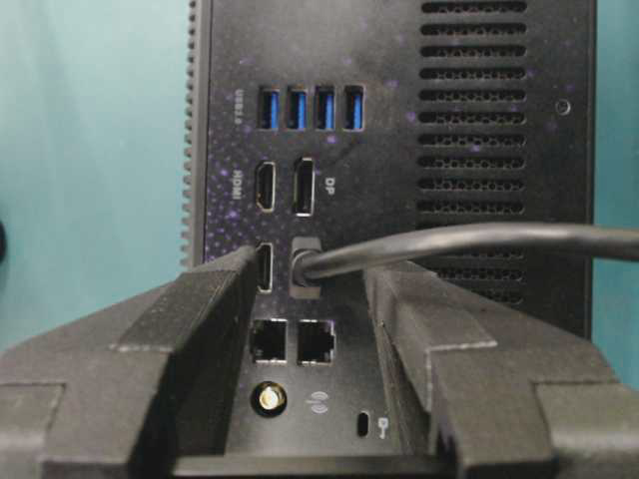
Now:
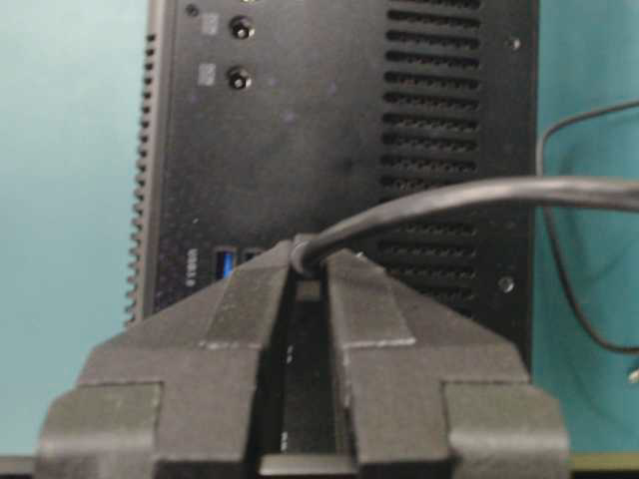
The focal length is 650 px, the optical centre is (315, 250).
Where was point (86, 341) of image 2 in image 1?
hidden
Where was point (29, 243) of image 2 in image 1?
[152, 167]
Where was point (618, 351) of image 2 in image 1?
out of view
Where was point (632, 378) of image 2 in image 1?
out of view
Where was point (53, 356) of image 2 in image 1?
[176, 268]
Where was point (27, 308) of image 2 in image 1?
[153, 225]
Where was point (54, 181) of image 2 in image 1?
[171, 108]
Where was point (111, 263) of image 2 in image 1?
hidden
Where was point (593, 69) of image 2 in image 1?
out of view
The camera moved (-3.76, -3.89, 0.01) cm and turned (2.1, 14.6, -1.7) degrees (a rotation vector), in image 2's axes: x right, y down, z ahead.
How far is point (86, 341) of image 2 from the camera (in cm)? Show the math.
Match in image 1: hidden, so can't triangulate
Depth by eye ≈ 36.9 cm
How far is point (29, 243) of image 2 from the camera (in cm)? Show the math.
Match in image 1: (152, 167)
Lens distortion: small
With the camera's turn undone = (152, 167) rotated by (-2.1, -14.6, 1.7) degrees = (-37, 176)
Disparity in y = 176 - 243 = -67 px
Pixels from centre = 176 - 250 = -74 px
Depth = (focal length · move down - pixels from centre · move ahead) / disparity = (650 · (-3.89) - (-74) · 0.01) / (-67) = (-2528.5 - (-0.74)) / (-67) = -2527.76 / (-67) = 37.7 cm
